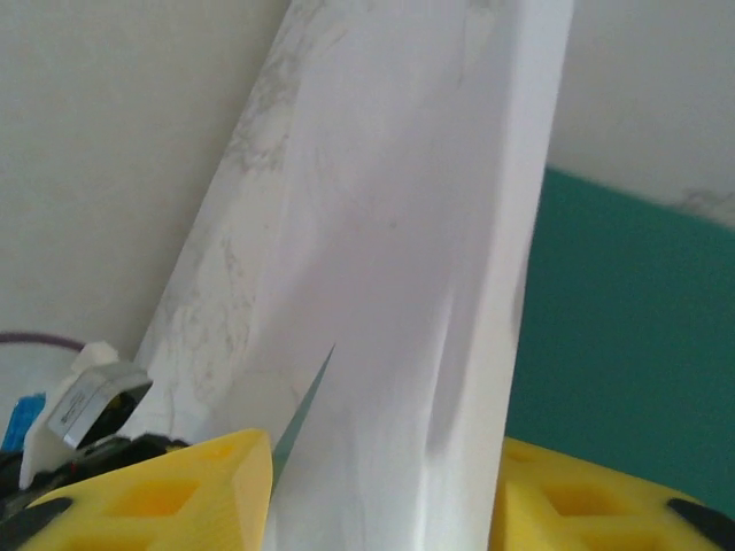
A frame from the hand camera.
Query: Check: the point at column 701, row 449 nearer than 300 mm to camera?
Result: yes
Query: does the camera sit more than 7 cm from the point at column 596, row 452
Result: yes
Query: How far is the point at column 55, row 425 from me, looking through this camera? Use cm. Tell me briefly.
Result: The point at column 55, row 425 lies at roughly 24.5 cm from the camera.
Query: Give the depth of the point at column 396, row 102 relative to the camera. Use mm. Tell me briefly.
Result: Along the camera's viewing axis, the point at column 396, row 102 is 300 mm out.
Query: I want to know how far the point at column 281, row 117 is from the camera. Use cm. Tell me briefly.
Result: The camera sees the point at column 281, row 117 at a depth of 46.4 cm.
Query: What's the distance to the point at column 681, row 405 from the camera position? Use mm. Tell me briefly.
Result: The distance between the lens and the point at column 681, row 405 is 130 mm.
